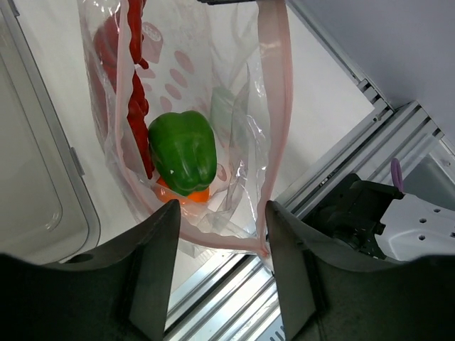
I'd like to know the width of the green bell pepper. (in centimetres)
7 centimeters

